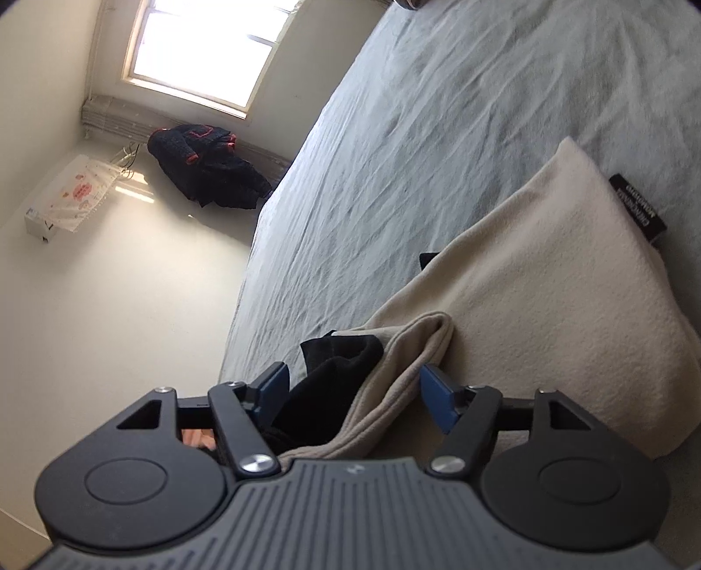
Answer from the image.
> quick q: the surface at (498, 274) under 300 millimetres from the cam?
yes
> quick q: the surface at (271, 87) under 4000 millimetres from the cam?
yes
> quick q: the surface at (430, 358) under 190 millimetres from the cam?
yes
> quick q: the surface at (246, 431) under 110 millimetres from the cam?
yes
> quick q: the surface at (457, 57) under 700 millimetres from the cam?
yes
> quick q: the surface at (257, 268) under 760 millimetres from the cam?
no
